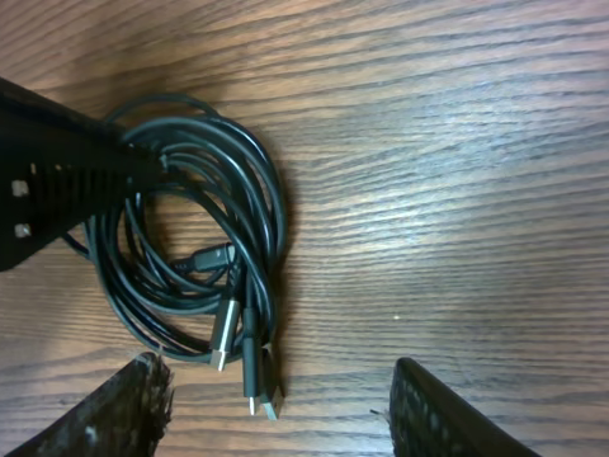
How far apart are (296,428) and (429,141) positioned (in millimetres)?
141

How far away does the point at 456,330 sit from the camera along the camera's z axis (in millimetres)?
165

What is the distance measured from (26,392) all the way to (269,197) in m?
0.223

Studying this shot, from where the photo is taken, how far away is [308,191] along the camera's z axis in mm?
185

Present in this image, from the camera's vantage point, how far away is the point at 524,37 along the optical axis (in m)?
0.152

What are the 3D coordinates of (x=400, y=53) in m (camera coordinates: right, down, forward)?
(0.039, -0.071, 0.168)

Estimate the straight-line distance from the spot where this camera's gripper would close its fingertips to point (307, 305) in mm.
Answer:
93

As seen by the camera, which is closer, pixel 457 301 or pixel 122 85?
pixel 457 301

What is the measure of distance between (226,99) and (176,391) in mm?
154

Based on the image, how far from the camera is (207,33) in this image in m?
0.200

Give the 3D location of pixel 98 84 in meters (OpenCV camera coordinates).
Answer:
(-0.118, -0.082, 0.228)

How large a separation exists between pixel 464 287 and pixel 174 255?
0.140m

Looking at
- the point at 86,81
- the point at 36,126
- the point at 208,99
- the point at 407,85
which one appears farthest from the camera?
the point at 86,81

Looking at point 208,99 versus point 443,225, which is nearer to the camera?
point 443,225

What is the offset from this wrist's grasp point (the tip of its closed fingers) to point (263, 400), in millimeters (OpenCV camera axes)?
(-14, 43, 90)

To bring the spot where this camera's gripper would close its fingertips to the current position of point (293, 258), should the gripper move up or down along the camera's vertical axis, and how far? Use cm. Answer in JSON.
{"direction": "up", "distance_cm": 2.1}

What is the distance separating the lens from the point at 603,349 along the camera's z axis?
0.148m

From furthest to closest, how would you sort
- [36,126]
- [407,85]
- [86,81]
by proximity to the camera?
[86,81]
[407,85]
[36,126]

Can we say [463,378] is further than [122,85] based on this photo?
No

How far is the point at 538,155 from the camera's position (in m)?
0.152

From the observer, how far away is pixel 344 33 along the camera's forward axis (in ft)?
0.576

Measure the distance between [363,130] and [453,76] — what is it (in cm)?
3.9

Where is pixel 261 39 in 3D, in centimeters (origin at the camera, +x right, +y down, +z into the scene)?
(-2.0, -8.7, 18.9)

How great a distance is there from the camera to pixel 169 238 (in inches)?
8.43

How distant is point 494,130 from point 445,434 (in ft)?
0.409

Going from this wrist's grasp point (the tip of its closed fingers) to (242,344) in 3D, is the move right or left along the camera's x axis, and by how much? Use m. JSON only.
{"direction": "left", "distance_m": 0.023}

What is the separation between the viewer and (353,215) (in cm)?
17.8
